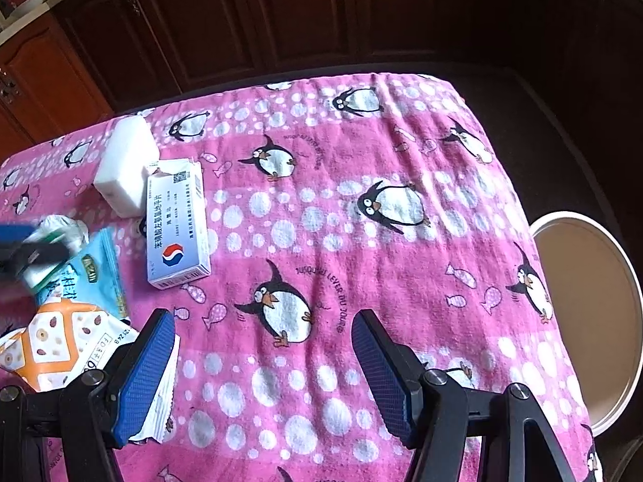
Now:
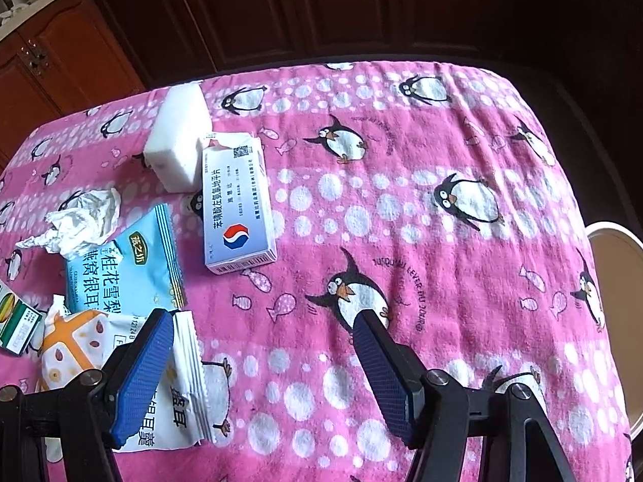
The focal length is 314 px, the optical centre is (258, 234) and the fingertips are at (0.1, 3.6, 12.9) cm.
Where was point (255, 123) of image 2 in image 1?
[197, 148]
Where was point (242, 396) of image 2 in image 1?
[183, 396]
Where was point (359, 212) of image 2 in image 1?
[285, 226]
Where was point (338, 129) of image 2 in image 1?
[271, 148]
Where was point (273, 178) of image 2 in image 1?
[209, 199]
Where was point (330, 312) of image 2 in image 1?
[256, 319]
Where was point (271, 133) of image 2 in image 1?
[210, 157]
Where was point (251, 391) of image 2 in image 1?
[190, 392]
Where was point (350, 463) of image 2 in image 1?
[277, 455]
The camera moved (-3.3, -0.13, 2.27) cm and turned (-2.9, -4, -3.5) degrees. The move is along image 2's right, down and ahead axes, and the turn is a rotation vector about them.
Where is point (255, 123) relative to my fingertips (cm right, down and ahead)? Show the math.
Match in image 1: (197, 148)
Lens distortion: too large to triangulate
Depth ~ 28.7 cm
Right of the camera ~ -0.3 cm
Down from the camera ~ -10.7 cm
Offset = (right, down, depth) - fingertips = (-0.3, -10.7, 28.7) - (0.1, 3.6, 12.9) = (-0.4, -14.3, 15.8) cm
Is that point where the fingertips would close? no
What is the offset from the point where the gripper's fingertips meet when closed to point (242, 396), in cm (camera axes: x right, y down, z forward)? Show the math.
Match in image 1: (183, 396)
Lens distortion: too large to triangulate
Depth ~ 16.5 cm
Right of the camera ~ -0.9 cm
Down from the camera ~ 9.4 cm
Offset = (right, down, depth) - fingertips = (-0.9, 9.4, 16.5) - (0.1, 3.6, 12.9) = (-1.0, 5.8, 3.6) cm
Is that point where the fingertips would close? no
